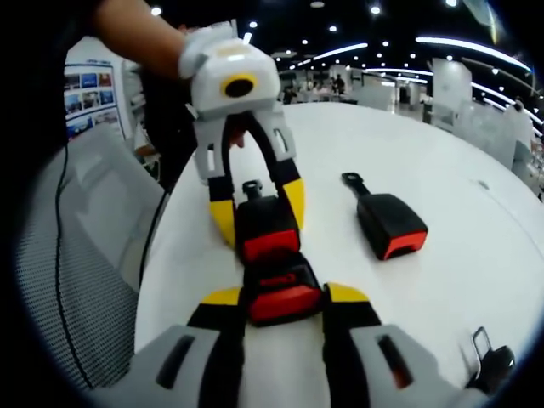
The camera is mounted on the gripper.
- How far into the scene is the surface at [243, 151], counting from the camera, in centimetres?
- 41.0 cm
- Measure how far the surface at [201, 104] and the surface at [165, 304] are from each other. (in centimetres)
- 17.2 cm
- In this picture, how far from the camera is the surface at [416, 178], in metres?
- 0.233 m
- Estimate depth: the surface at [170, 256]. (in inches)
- 6.5 in
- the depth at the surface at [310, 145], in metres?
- 0.391 m
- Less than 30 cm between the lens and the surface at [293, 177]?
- Yep
